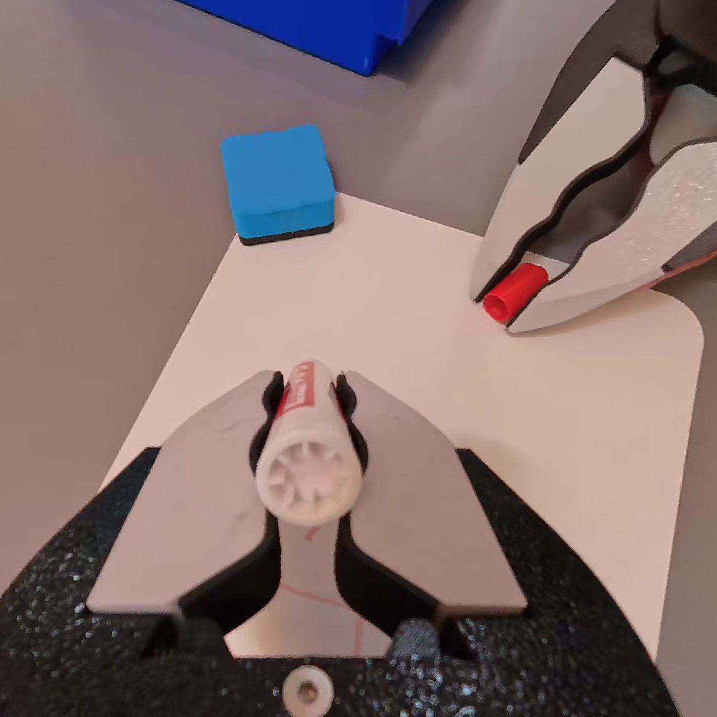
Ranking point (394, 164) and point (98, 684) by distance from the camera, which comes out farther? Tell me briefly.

Point (394, 164), I'd say.

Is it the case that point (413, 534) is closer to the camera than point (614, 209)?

Yes.

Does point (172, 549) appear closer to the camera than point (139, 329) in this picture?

Yes.

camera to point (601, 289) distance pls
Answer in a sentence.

Point (601, 289) sits about 7.0 inches away.

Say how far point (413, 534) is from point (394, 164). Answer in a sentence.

My estimate is 8.8 inches.

